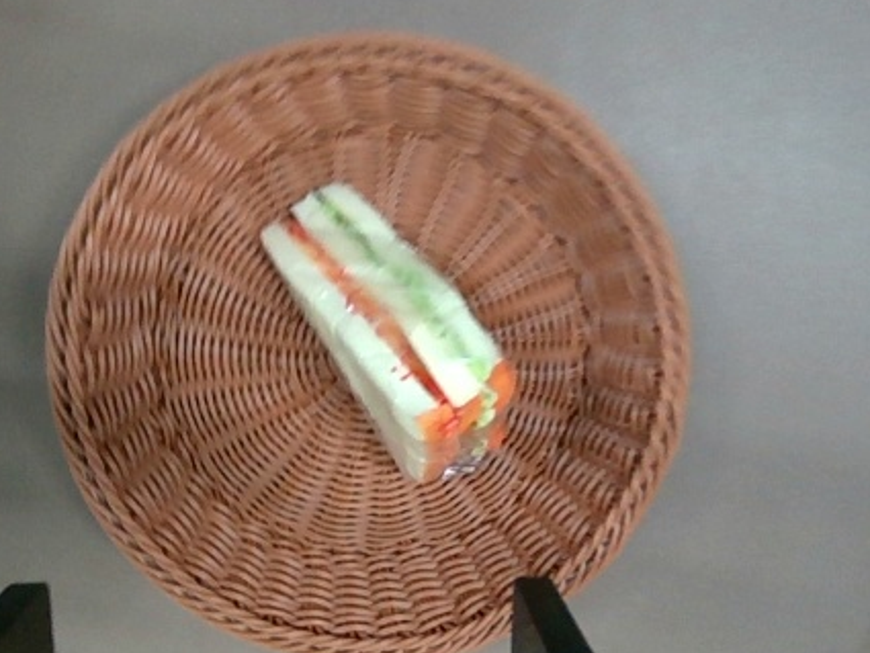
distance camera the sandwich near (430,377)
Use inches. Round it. 11 inches
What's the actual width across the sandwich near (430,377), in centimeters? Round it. 6 centimeters
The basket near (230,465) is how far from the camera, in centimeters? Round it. 41 centimeters
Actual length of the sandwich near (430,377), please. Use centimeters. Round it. 14 centimeters
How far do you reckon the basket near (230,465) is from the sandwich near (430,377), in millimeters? 163 millimeters
